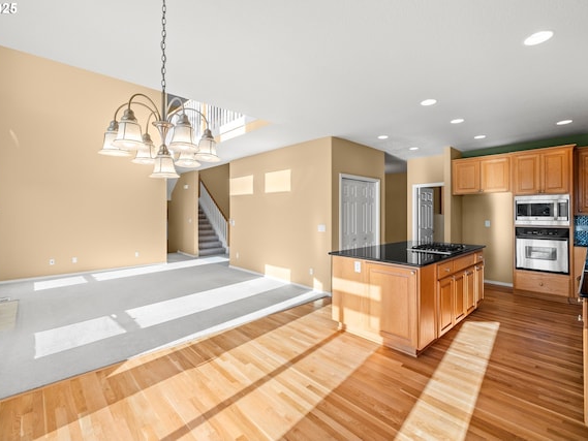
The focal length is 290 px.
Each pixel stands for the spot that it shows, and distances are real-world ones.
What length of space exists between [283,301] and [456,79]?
3679mm

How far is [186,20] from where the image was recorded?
78.1 inches

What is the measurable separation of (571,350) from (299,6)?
13.1ft

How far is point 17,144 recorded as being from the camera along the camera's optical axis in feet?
19.7

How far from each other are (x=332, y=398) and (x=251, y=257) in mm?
4750

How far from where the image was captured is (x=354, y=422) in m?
1.91

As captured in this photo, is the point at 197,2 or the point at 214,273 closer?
the point at 197,2

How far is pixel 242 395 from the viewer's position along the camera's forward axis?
2219mm

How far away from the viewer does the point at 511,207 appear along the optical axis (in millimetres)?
5299

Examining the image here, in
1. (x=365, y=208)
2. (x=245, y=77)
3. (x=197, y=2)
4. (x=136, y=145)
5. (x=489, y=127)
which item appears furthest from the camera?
(x=365, y=208)

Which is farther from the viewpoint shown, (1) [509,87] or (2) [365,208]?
(2) [365,208]

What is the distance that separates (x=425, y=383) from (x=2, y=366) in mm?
3746

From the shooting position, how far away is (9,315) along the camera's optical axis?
3.98 metres

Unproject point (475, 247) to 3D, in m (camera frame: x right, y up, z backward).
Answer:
(2.49, -0.37, -3.85)

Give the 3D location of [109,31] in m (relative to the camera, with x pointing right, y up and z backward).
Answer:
(-1.35, 1.38, -2.12)

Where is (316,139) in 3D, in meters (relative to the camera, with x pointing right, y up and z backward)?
(0.42, 1.47, -5.20)

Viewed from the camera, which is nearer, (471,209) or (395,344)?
(395,344)

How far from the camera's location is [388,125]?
4.34 m

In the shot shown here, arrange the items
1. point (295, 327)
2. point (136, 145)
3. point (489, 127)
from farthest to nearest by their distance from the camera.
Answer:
point (489, 127)
point (295, 327)
point (136, 145)

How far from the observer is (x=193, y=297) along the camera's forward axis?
15.5 feet

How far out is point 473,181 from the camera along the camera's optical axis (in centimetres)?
527

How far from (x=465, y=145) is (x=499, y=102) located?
215cm

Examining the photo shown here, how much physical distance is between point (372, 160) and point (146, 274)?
5690 millimetres
